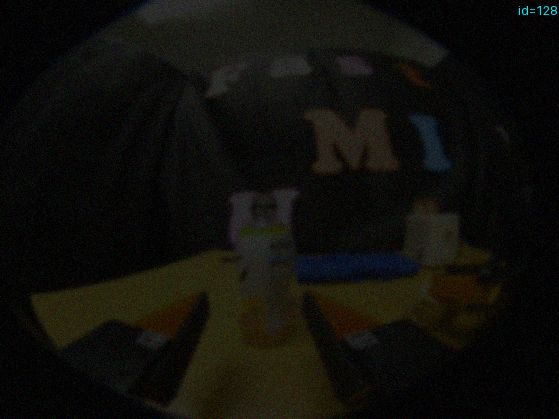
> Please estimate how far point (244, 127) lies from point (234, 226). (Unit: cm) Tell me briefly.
distance from point (244, 127) to point (234, 226) is roughly 47.7 cm
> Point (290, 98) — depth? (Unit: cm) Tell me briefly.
The range from the camera to point (290, 98) is 66.4 cm.
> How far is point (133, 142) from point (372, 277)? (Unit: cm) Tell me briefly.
Straight-line distance, point (133, 142) to point (372, 277): 105.7 cm.
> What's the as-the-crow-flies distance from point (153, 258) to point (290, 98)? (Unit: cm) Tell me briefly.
Measured in 3D, the distance from point (153, 258) to point (290, 98) is 101.8 cm.
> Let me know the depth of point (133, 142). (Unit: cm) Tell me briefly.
In camera coordinates, point (133, 142) has a depth of 61.0 cm.
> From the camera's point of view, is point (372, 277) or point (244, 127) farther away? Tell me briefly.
Of point (244, 127) and point (372, 277), the one with the larger depth is point (244, 127).
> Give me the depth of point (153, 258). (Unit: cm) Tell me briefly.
The estimated depth of point (153, 258) from the camera is 68.3 cm.
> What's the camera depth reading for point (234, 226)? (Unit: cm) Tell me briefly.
From where the picture was taken, point (234, 226) is about 73.9 cm away.
